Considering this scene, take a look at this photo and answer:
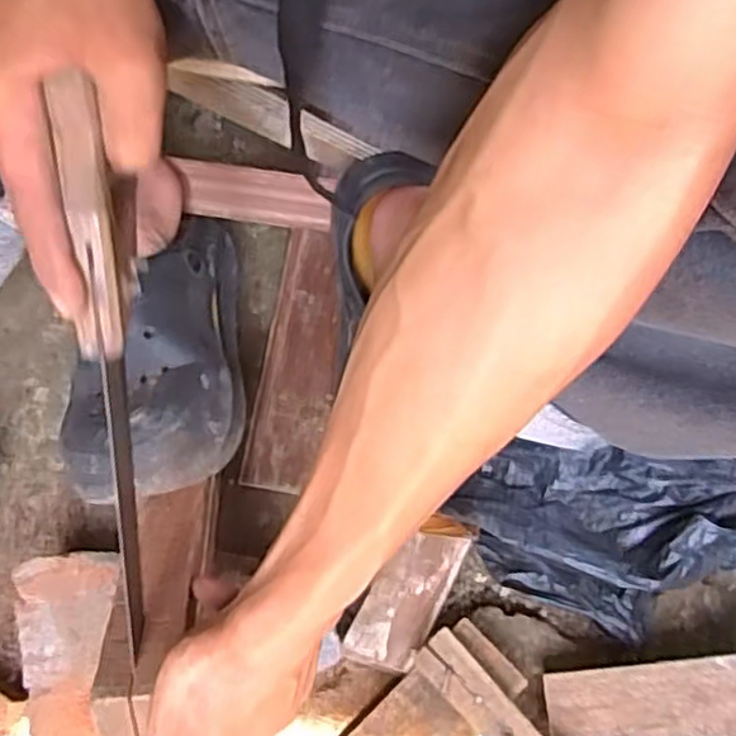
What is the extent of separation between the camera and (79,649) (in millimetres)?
513

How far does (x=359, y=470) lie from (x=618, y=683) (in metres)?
0.344

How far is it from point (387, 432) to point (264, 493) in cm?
36.2

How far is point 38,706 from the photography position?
50.1 centimetres

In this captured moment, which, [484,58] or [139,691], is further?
[139,691]

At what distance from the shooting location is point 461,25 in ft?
1.019

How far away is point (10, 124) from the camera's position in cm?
31.4

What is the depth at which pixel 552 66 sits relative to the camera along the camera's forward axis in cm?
22.0

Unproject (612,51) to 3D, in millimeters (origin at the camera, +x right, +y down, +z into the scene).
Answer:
(64, -82, 204)

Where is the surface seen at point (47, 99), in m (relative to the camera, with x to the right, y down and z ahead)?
(-0.124, -0.104, 0.318)

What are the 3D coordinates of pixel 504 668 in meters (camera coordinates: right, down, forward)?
(0.095, 0.207, 0.536)

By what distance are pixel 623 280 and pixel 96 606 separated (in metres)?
0.423

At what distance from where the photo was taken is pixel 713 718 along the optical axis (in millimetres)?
507

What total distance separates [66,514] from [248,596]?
1.128ft

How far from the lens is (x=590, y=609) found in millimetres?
578

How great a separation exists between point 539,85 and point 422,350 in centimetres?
9.0

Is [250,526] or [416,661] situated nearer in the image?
[416,661]

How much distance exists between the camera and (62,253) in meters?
0.329

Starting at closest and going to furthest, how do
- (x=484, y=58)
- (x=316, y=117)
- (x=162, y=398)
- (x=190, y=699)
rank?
(x=484, y=58), (x=190, y=699), (x=162, y=398), (x=316, y=117)

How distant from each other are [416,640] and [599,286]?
1.294 ft

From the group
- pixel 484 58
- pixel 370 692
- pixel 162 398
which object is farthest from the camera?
pixel 370 692

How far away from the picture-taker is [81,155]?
1.082 feet
